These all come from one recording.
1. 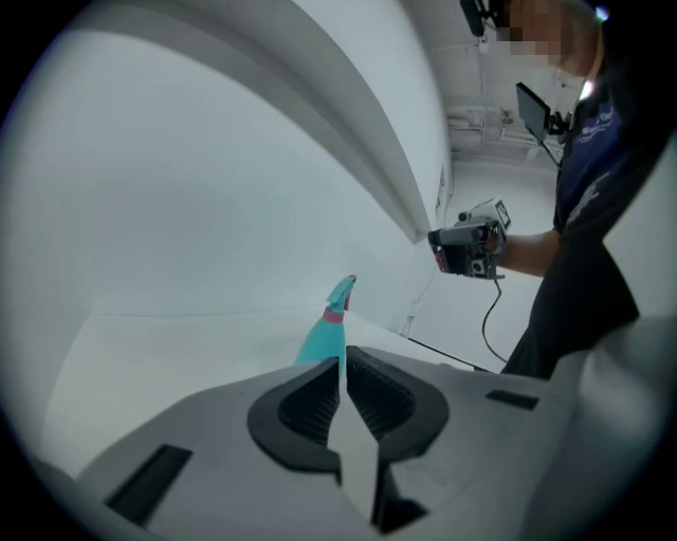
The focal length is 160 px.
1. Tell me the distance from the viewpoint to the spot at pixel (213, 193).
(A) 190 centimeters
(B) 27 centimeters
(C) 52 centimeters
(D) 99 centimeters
B
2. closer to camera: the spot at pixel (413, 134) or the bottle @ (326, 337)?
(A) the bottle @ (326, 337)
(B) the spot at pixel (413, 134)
A
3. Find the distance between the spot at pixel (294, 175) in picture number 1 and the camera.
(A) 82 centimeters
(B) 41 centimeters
B
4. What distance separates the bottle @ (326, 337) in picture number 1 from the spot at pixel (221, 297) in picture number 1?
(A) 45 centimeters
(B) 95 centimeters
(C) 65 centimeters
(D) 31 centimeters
D
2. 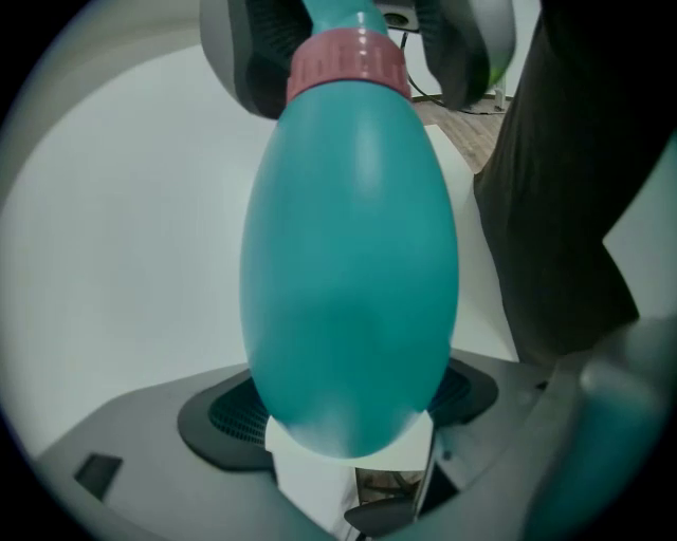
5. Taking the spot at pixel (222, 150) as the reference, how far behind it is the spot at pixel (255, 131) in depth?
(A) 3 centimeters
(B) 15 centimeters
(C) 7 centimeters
C
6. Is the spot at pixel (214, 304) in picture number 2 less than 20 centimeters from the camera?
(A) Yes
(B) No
B
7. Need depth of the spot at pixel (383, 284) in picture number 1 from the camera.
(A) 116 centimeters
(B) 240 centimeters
A
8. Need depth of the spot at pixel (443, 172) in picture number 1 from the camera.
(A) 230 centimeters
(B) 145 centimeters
B
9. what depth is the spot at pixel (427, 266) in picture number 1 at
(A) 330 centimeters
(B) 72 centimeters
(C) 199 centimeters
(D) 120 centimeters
C
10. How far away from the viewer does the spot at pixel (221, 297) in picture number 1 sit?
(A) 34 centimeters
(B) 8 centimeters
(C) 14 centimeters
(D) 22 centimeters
A
